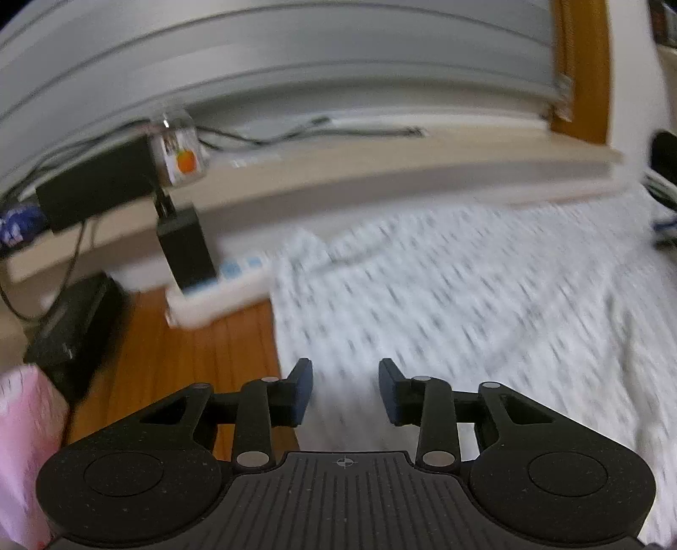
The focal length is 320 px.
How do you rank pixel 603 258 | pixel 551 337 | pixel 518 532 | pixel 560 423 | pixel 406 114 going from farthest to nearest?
pixel 406 114 → pixel 603 258 → pixel 551 337 → pixel 560 423 → pixel 518 532

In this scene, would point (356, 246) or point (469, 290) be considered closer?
point (469, 290)

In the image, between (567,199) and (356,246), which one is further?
(567,199)

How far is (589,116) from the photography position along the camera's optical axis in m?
0.383

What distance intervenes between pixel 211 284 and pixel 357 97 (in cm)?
29.3

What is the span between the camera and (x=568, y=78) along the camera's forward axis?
370mm

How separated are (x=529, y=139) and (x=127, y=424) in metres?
0.494

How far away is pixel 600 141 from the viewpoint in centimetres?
39.6

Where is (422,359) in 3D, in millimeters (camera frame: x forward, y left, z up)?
(205, -51, -46)

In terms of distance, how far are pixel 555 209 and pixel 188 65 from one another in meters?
0.530

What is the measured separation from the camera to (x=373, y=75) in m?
0.324

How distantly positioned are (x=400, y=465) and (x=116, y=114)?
0.411 m

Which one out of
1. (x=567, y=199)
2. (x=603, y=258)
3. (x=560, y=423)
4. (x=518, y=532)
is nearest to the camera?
(x=518, y=532)

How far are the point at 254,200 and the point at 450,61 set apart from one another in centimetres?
33.0

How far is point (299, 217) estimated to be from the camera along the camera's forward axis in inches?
13.34

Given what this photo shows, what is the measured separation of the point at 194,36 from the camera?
236 millimetres

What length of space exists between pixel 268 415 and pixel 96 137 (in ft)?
1.193

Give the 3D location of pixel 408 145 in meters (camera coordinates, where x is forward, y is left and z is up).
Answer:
(0.289, -0.062, 0.144)

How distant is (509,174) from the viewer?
1.303 ft

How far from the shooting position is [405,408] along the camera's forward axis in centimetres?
10.0

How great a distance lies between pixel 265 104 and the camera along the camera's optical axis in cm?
32.4

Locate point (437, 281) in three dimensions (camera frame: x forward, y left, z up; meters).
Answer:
(0.266, -0.078, 0.008)

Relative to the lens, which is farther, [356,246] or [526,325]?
[356,246]
